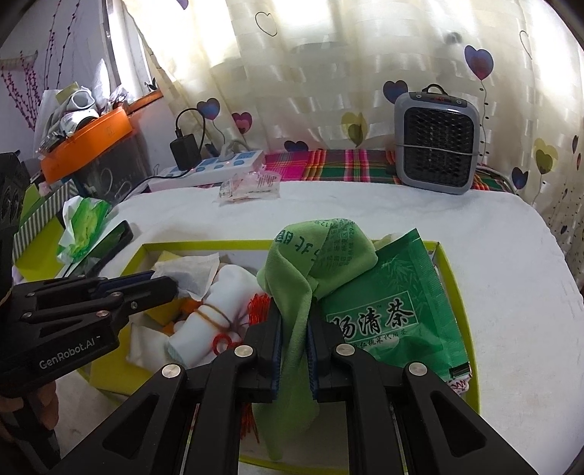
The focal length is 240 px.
What's the depth to point (199, 225)? Round it.
28 centimetres
Does point (249, 45) lie farther from the camera than point (189, 92)?
no
Which is closer: point (219, 426), point (228, 215)?
point (219, 426)
Depth check: is point (485, 248) in front of point (417, 199) from the camera's point of view?
yes
I'm wondering how far point (228, 215) is from point (485, 248). Round it.
30 centimetres
In the actual world, point (249, 45) is how far from point (417, 199)? Round it.
35 centimetres
